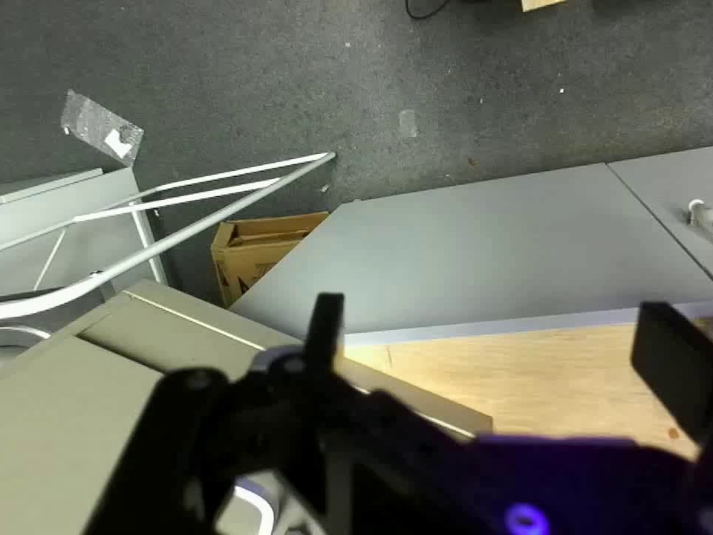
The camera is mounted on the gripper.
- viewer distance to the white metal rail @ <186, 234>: 0.749 metres.
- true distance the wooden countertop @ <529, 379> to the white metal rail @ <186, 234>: 0.485 metres.
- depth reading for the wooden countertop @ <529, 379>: 0.514 metres.
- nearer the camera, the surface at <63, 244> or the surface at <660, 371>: The surface at <660, 371>.
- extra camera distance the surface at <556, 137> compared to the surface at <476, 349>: 0.700 metres.
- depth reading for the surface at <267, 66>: 1.317 metres.
